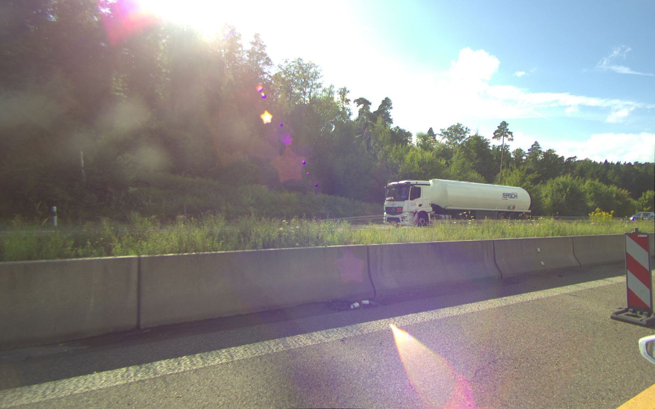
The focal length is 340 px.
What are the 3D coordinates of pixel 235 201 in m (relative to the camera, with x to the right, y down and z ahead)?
(-8.00, -0.40, 28.39)

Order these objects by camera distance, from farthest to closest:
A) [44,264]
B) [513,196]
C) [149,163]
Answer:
[149,163] → [513,196] → [44,264]

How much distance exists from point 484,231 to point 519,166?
1774 inches

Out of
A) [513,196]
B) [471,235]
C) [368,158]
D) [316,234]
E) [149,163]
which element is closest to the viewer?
[316,234]

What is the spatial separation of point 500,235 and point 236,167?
2317cm

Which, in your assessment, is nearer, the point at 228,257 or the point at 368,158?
the point at 228,257

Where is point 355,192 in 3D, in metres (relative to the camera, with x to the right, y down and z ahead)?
(3.42, -1.92, 45.59)

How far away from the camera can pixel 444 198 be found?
78.5 ft

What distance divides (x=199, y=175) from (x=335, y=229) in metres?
31.6

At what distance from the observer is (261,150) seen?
137 feet

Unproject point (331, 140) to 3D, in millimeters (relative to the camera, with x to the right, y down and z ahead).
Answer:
(243, -9306, 48797)

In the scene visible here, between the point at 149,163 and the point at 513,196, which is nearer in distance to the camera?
the point at 513,196

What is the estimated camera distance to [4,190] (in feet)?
65.6

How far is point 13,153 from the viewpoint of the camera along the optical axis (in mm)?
20267

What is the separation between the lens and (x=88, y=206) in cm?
2167

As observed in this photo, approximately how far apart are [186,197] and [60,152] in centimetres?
811

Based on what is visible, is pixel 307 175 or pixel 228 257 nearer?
pixel 228 257

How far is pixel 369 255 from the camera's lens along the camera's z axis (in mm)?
5941

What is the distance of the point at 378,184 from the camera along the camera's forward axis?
47.7 m

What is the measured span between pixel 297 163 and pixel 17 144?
27046 millimetres

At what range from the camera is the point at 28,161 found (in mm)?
20568

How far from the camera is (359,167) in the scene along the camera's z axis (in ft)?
155

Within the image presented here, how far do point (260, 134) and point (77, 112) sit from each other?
22.1 meters
